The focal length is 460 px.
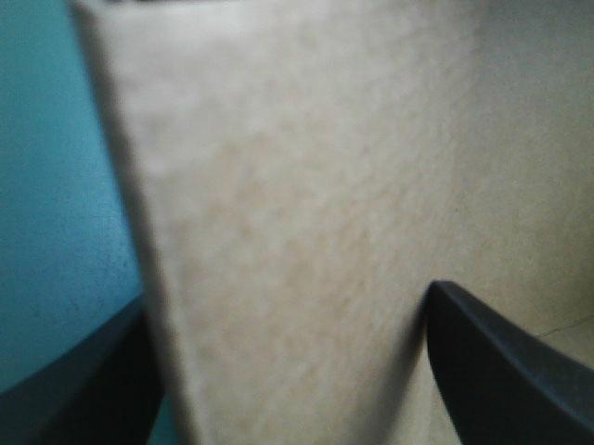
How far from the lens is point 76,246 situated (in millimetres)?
316

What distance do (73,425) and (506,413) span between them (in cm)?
7.2

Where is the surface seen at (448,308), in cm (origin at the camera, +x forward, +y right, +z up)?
(10.4, 3.5, -2.5)

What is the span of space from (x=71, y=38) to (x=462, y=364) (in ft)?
1.227

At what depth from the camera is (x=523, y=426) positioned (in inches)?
2.94

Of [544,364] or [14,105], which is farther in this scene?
[14,105]

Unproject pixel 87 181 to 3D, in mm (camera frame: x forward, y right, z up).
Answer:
(332, -148, 13)

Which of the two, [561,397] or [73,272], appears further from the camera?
[73,272]

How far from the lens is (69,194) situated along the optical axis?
0.325 m

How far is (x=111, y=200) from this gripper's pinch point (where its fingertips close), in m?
0.254

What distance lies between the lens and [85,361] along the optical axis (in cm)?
8.4

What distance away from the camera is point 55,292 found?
0.303 m

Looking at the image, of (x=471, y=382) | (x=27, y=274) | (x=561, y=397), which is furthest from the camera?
(x=27, y=274)

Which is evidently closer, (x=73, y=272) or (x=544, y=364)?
(x=544, y=364)

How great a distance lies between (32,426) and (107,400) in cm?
2.1

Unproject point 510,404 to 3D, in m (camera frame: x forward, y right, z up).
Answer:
(0.079, 0.037, -0.035)

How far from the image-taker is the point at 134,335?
96 millimetres

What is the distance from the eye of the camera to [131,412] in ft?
0.312

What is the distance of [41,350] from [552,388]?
30.3 centimetres

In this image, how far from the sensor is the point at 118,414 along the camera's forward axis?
0.089 metres

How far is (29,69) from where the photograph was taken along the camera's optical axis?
1.126 ft

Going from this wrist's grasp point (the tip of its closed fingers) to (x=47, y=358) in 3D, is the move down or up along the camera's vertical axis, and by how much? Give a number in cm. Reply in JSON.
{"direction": "down", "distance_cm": 6.8}

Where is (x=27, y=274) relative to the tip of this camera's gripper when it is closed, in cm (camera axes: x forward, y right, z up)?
(18.1, -17.4, -1.7)

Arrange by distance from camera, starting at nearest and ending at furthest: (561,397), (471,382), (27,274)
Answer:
1. (561,397)
2. (471,382)
3. (27,274)

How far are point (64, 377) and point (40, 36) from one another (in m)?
0.352

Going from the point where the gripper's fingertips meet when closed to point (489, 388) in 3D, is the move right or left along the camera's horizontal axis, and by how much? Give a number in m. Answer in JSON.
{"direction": "right", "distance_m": 0.035}

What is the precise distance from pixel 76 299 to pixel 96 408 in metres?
0.253
